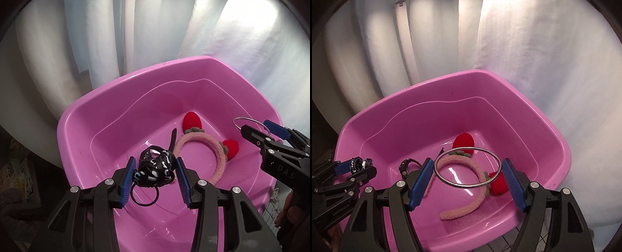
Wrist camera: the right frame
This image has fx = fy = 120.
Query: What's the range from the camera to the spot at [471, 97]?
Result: 27.0 centimetres.
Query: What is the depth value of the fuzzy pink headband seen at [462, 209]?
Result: 21.5 centimetres.
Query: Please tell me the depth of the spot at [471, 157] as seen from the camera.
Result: 28.9 centimetres.
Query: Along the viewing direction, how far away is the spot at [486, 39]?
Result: 16.5 centimetres.
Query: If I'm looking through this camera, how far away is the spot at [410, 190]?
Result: 6.8 centimetres.
